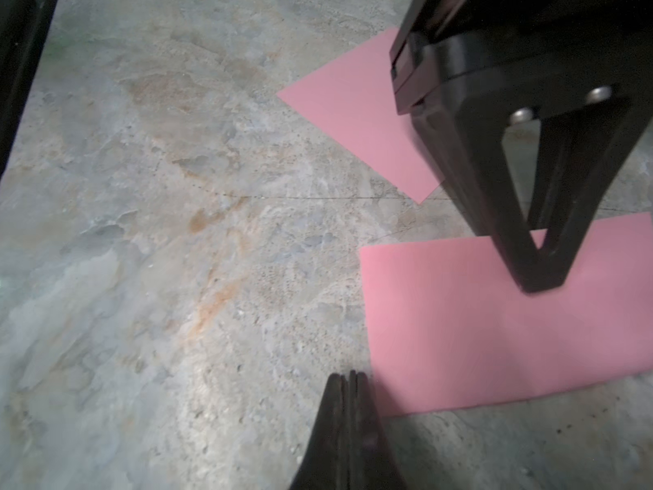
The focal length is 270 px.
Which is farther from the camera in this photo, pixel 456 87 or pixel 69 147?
pixel 69 147

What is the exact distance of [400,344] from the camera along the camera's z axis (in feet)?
0.341

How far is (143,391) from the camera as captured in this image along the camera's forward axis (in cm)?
10.6

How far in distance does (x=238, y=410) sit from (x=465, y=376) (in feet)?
0.268

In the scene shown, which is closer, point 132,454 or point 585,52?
point 585,52

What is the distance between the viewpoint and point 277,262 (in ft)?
0.417

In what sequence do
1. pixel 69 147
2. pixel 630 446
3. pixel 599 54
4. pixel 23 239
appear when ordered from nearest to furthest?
pixel 599 54
pixel 630 446
pixel 23 239
pixel 69 147

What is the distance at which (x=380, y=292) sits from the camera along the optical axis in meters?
0.115

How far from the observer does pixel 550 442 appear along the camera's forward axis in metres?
0.087

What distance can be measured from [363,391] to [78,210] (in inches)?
6.42

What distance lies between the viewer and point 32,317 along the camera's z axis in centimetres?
12.5

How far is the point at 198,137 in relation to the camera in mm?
170

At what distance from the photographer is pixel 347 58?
20.0 centimetres

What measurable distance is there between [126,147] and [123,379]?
12.4 cm

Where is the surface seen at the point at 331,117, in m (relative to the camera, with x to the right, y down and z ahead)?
(0.004, -0.074, 0.171)

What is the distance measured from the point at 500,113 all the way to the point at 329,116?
0.117m

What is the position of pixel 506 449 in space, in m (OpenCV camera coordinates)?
(0.059, 0.062, 0.087)

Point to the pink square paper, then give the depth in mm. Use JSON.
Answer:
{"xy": [538, 331], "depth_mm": 101}
